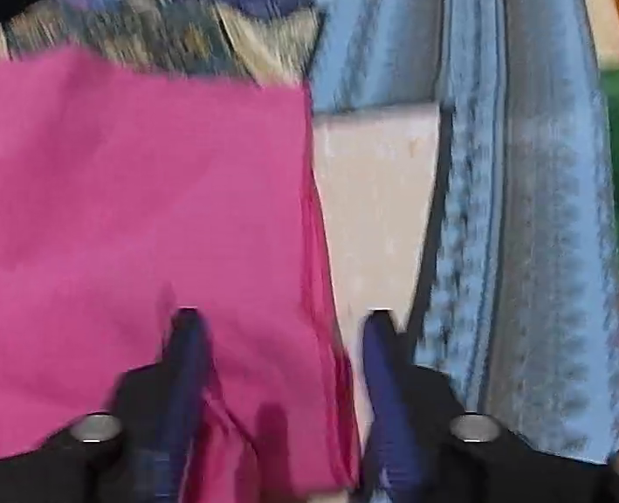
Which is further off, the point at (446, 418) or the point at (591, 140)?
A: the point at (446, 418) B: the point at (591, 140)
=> B: the point at (591, 140)
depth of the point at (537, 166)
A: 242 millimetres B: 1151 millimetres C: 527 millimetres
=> A: 242 millimetres
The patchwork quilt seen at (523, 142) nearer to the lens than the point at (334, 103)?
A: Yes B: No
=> A: Yes
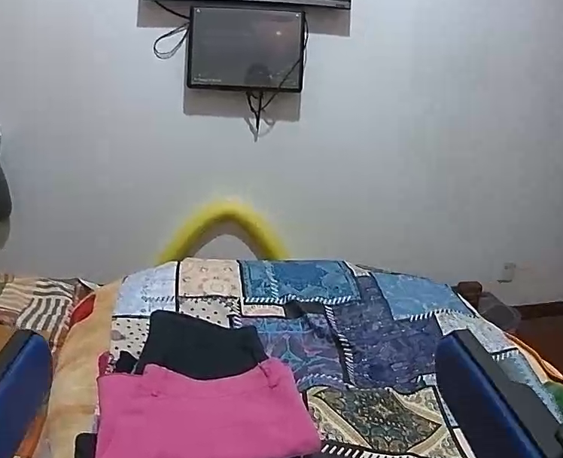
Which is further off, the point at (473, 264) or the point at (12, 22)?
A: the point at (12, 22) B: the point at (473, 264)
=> B: the point at (473, 264)
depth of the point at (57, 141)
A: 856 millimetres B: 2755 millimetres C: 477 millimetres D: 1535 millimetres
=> D: 1535 millimetres
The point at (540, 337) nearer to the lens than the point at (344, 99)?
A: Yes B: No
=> B: No
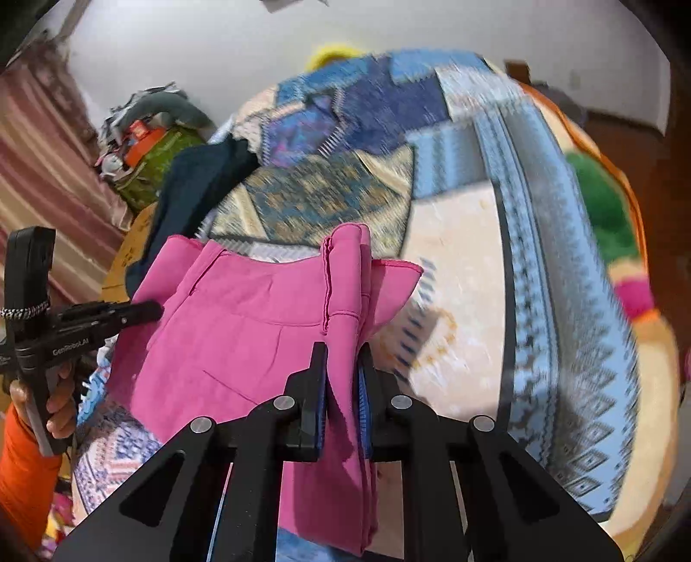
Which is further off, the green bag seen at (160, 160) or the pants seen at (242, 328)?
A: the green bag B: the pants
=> A: the green bag
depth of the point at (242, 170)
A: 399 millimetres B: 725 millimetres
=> A: 399 millimetres
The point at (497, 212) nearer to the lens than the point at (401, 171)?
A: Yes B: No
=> A: Yes
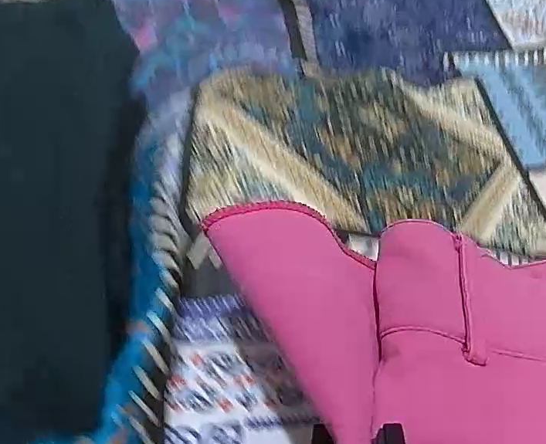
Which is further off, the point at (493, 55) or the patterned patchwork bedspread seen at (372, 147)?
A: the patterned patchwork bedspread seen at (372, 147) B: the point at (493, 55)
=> B: the point at (493, 55)
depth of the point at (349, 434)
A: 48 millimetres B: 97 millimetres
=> B: 97 millimetres
